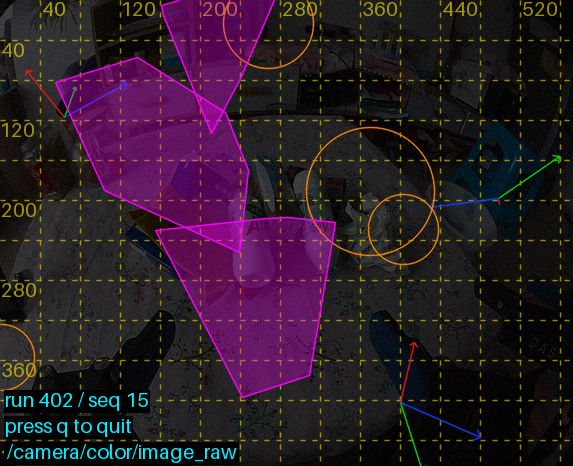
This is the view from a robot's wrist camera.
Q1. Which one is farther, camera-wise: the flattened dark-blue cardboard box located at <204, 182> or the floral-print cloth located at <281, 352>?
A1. the flattened dark-blue cardboard box

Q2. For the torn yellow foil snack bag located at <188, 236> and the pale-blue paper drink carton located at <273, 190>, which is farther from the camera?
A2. the pale-blue paper drink carton

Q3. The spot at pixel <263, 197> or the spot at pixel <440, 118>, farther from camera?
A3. the spot at pixel <440, 118>

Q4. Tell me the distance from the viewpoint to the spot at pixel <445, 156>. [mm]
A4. 1131 mm

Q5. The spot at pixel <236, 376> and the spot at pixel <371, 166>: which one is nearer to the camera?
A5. the spot at pixel <236, 376>

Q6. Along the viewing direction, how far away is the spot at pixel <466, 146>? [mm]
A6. 1206 mm

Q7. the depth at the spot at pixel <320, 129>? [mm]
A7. 511 mm

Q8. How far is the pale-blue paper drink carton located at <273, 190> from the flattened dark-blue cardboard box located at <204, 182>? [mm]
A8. 81 mm

